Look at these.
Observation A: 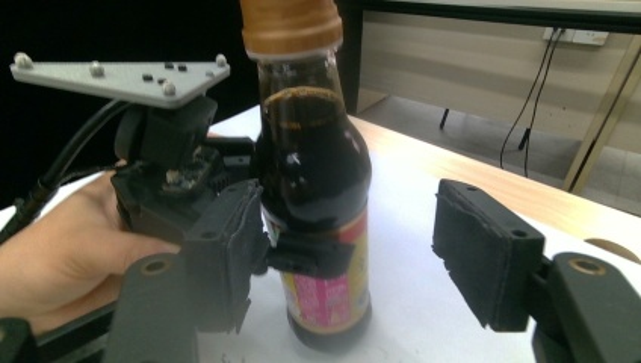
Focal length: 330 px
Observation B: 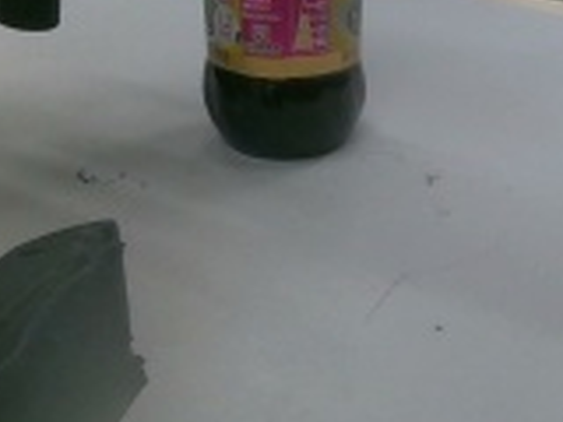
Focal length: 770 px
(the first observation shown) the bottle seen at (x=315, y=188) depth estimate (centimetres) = 15.1
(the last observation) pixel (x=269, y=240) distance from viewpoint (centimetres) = 25.9
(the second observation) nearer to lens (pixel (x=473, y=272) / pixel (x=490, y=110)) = pixel (x=473, y=272)
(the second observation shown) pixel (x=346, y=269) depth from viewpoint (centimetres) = 24.3
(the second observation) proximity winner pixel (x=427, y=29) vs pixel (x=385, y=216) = pixel (x=385, y=216)
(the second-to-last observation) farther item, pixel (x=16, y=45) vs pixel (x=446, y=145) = pixel (x=446, y=145)
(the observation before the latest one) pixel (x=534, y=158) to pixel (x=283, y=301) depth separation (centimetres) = 130.7
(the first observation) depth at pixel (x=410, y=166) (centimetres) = 46.9
